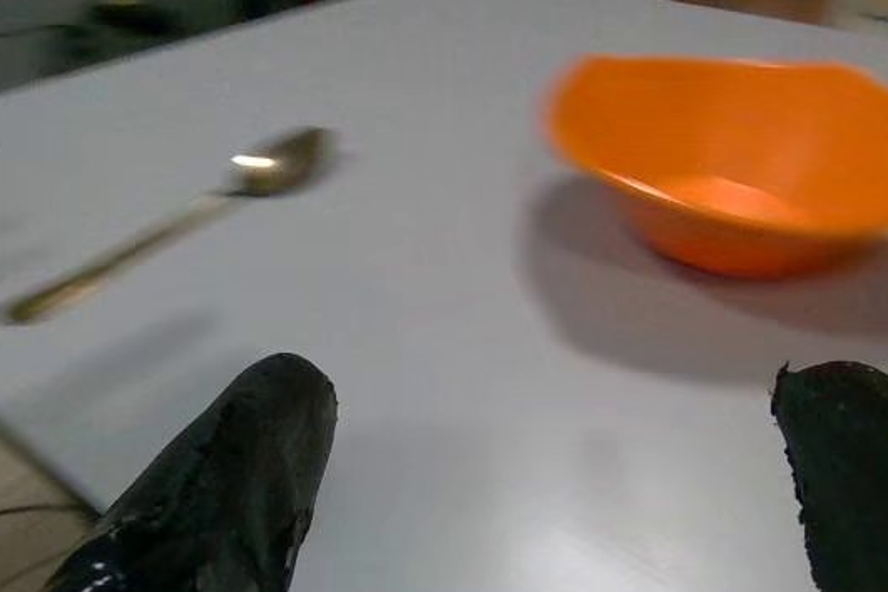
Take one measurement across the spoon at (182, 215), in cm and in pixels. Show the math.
True span ≈ 19.4 cm
Opposite edges: (1, 310), (327, 140)
Apparent span = sqrt((327 - 1)^2 + (310 - 140)^2) = 368 px
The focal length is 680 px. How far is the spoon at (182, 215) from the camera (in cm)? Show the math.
Distance from the camera = focal length * true span / apparent span = 680 * 19.4 / 368 = 35.8 cm
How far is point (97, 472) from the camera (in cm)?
24.1
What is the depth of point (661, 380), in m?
0.27
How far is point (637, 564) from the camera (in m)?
0.21
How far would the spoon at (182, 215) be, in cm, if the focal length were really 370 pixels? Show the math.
Distance from the camera = focal length * true span / apparent span = 370 * 19.4 / 368 = 19.5 cm
